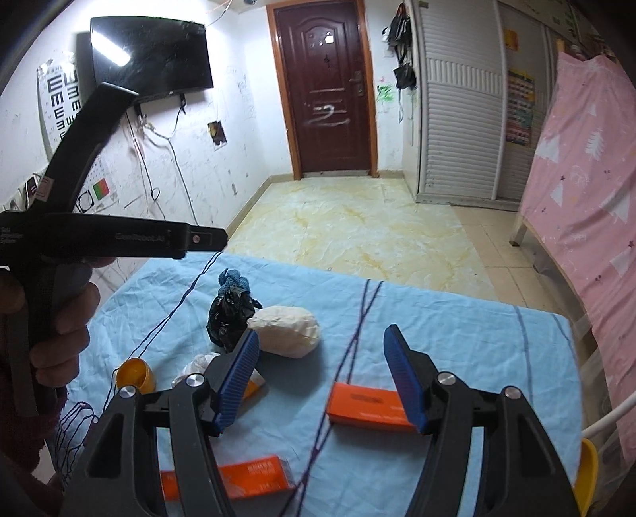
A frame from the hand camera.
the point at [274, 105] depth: 1.99 meters.
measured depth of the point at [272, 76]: 1.76 meters.
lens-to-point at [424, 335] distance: 0.19 meters.
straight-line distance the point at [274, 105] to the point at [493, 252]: 2.32 meters.
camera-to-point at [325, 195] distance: 2.15 meters.
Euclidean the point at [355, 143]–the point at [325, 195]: 0.69 meters.
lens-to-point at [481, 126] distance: 1.34 meters.
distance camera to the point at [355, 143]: 2.22 meters.
